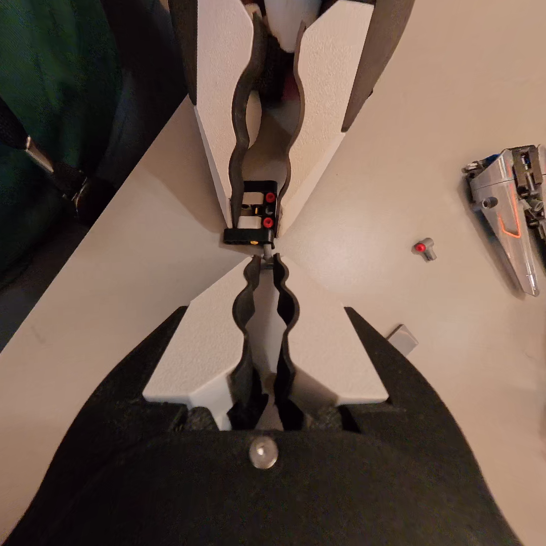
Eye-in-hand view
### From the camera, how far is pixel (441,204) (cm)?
19.4 cm.

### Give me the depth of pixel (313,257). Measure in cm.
16.5 cm.

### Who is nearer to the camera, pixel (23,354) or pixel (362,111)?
Pixel (23,354).

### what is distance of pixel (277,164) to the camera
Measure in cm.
17.4 cm.

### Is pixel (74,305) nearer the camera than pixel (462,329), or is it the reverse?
Pixel (74,305).

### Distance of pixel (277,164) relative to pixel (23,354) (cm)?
18.2 cm.

